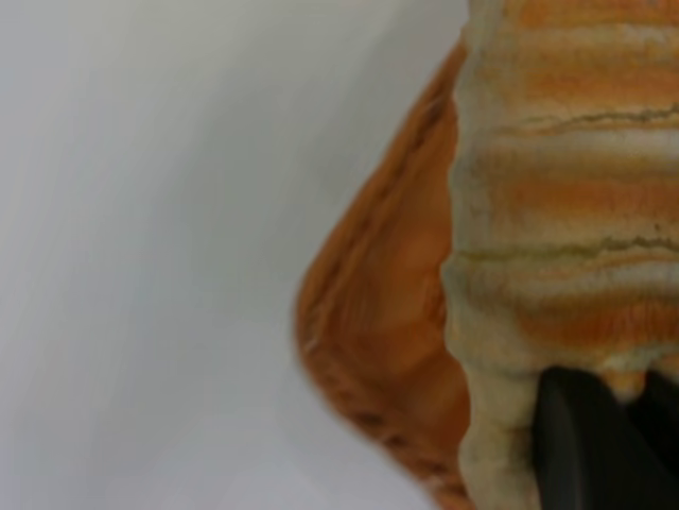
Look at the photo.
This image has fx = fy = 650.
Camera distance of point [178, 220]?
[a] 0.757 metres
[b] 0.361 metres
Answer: b
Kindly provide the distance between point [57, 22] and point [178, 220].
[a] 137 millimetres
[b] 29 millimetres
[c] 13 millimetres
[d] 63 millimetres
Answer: a
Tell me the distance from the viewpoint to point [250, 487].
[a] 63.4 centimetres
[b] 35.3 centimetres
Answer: b
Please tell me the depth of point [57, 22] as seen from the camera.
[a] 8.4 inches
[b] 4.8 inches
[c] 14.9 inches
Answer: c
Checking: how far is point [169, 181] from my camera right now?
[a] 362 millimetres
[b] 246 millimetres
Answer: a
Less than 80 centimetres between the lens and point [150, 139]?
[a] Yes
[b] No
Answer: a
